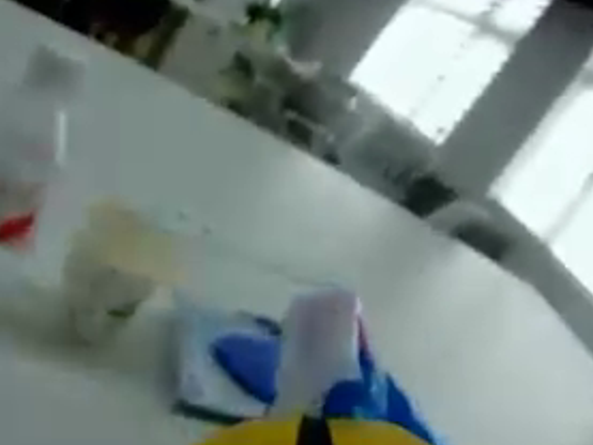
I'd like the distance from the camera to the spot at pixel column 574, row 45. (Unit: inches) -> 100.6 inches.
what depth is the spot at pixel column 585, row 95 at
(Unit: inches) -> 95.6 inches.
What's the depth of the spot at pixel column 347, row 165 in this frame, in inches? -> 103.3 inches.
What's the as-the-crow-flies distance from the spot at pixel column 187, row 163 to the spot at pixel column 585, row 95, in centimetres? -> 279.2 centimetres.
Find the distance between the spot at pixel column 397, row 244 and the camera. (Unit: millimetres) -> 1026 millimetres.
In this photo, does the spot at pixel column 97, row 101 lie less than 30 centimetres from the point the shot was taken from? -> No.
